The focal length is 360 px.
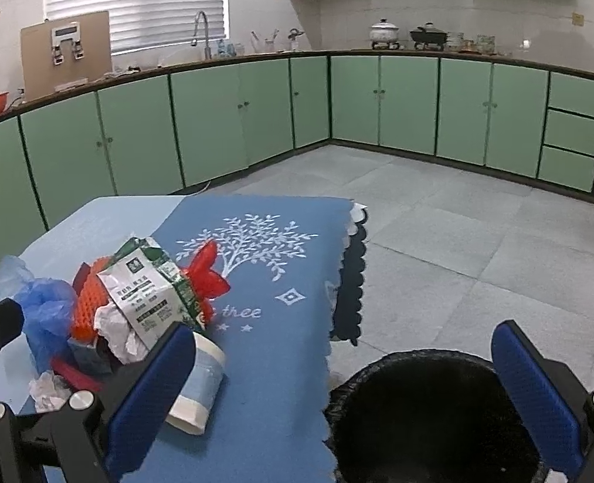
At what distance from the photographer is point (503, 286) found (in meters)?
1.105

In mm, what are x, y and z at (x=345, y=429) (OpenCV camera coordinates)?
(65, 287, 492)

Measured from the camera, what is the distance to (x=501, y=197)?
1737mm

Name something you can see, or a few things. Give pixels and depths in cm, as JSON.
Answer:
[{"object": "black-lined bin", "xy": [436, 434], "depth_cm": 57.6}]

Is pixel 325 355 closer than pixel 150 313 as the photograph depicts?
No

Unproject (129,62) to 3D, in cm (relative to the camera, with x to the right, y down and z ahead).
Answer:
(-107.9, -107.8, 186.0)

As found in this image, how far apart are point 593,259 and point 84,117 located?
8.002ft

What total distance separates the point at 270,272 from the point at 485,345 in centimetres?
76.0

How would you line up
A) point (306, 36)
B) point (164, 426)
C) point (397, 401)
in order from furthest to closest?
point (306, 36), point (397, 401), point (164, 426)

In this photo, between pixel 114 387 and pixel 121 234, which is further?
pixel 121 234

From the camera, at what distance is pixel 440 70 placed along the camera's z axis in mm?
1954

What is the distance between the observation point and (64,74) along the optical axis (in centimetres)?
147.3

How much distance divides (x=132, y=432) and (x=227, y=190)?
2123 mm

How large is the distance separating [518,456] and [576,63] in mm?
2495

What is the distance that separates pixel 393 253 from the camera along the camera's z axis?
54.31 inches

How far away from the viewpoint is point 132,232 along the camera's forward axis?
58.3 cm

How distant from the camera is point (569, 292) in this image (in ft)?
3.283

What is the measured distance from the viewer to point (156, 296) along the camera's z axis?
300mm
